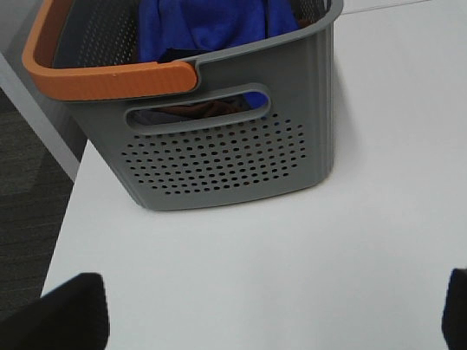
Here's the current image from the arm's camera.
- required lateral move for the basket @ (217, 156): left
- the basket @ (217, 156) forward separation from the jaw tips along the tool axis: 27.9 cm
